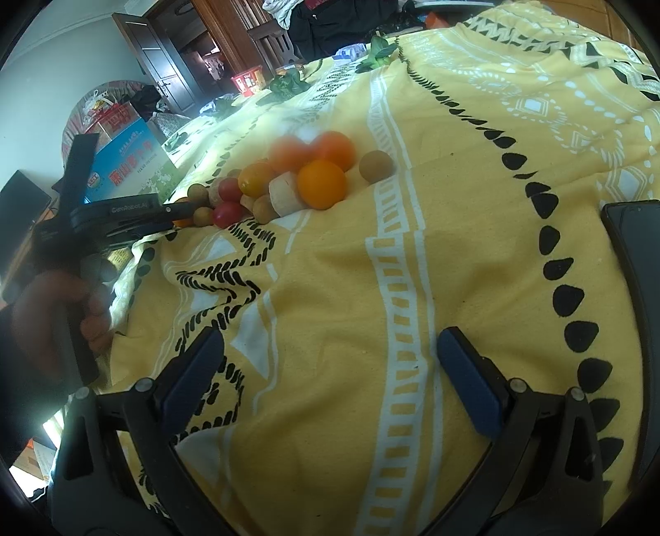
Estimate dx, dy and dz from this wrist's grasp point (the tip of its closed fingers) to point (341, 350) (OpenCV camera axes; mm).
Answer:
(6, 0, -27)

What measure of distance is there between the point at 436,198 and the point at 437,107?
0.545 ft

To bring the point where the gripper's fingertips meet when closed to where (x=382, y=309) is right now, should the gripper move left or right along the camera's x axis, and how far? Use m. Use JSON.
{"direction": "right", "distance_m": 0.024}

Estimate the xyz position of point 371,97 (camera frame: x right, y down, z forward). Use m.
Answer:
(0.066, -0.234, 0.303)

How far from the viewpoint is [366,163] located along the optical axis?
0.566 ft

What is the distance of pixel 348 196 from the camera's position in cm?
17.8

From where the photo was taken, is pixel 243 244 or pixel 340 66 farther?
pixel 340 66

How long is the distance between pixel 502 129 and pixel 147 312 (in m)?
0.314

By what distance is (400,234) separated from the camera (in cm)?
12.4

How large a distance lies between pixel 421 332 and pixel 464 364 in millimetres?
24

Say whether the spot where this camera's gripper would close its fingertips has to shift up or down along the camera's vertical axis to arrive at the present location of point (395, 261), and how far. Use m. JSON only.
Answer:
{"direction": "up", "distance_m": 0.037}

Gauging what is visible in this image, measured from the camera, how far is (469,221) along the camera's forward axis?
111 millimetres

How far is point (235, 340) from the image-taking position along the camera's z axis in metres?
0.125

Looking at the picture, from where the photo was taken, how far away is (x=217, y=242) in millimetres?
198

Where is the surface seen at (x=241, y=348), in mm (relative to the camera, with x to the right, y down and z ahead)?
(-43, 44, 121)

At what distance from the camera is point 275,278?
134mm

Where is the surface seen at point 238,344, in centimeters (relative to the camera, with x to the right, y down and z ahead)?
(-4.6, 4.3, 12.3)

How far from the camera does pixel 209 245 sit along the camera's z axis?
0.202m

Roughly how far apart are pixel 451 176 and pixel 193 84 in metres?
3.069

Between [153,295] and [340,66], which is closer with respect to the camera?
[153,295]

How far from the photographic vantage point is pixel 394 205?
13.9cm

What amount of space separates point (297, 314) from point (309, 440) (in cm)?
5.9

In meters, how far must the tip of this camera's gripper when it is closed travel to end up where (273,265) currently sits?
0.049

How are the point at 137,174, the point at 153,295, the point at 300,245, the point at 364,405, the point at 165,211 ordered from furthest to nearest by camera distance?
the point at 137,174 > the point at 165,211 > the point at 153,295 > the point at 300,245 > the point at 364,405

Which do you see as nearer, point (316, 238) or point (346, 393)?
point (346, 393)

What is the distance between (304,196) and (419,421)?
0.519 ft

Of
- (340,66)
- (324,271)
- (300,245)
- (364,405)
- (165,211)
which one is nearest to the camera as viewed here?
(364,405)
